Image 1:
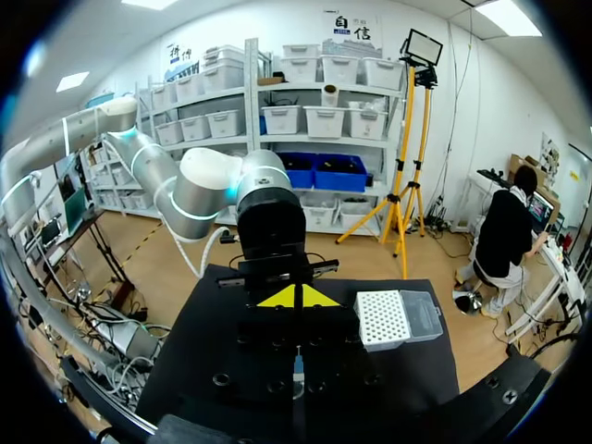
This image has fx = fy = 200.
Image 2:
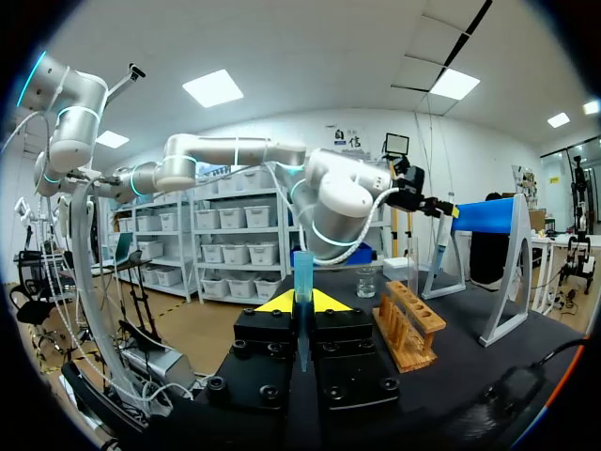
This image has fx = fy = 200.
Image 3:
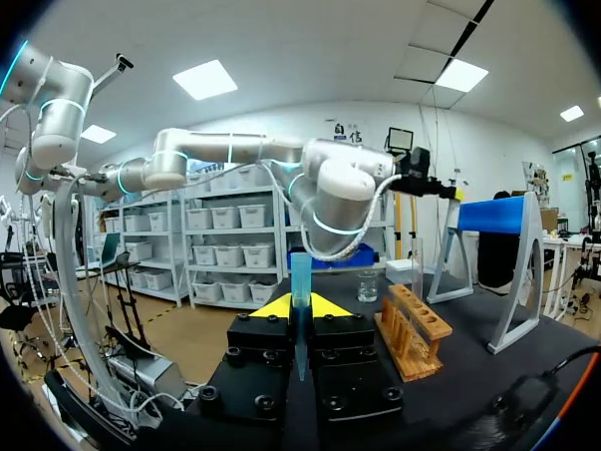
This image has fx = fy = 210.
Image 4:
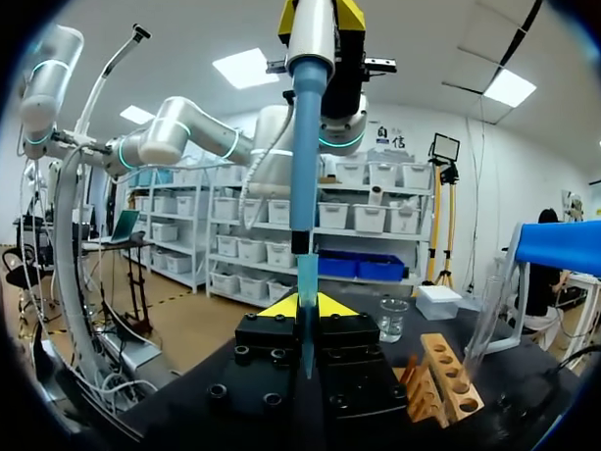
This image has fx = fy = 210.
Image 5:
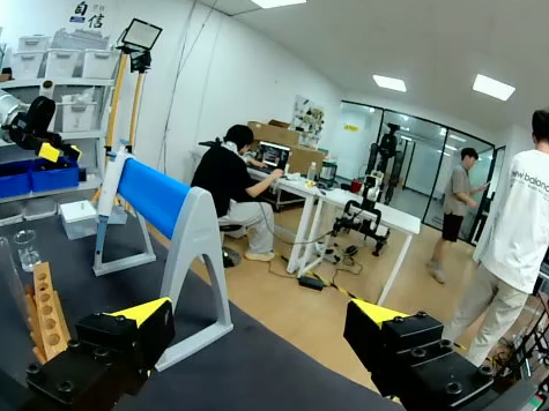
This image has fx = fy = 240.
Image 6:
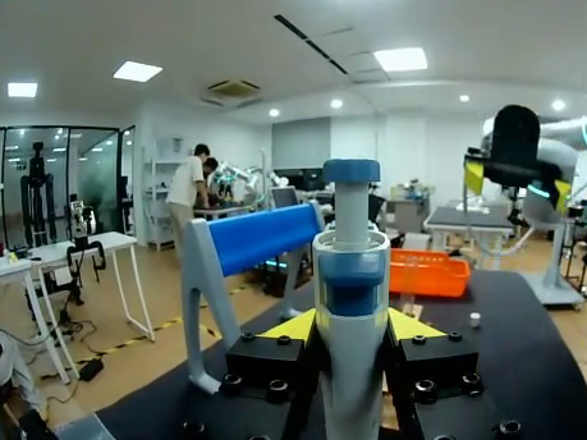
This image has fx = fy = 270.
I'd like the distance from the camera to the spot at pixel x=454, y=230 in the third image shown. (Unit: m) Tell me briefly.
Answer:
Looks like 0.44 m.
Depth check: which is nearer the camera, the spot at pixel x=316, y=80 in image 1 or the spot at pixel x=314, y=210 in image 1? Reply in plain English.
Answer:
The spot at pixel x=316, y=80 in image 1, by the look of it.
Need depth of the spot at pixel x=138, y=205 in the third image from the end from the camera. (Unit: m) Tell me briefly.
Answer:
Somewhere near 2.87 m.
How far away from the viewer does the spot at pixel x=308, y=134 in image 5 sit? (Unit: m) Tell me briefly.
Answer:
Looks like 4.87 m.
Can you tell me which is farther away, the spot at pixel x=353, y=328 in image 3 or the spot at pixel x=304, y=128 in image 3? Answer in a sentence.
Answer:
I think the spot at pixel x=304, y=128 in image 3.
